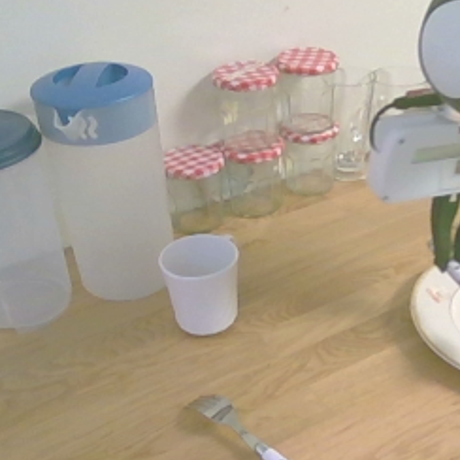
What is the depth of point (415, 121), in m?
0.66
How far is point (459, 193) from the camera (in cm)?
72.1
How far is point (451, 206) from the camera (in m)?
0.73
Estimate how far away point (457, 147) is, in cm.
68.2
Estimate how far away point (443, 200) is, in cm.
72.0
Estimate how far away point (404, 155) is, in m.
0.67
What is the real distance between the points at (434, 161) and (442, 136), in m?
0.02
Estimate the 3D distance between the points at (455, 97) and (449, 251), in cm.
26.5
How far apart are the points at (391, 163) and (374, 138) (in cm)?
2.7
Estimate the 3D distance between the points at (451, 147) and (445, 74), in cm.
17.4
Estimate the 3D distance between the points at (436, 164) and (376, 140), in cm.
6.3
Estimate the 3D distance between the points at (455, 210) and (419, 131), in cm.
10.8
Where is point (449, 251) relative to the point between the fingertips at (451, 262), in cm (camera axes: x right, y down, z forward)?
-0.6, -1.0, -2.5
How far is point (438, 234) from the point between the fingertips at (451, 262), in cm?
4.1
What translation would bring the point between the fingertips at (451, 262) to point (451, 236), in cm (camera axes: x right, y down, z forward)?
-0.7, -2.5, -3.7
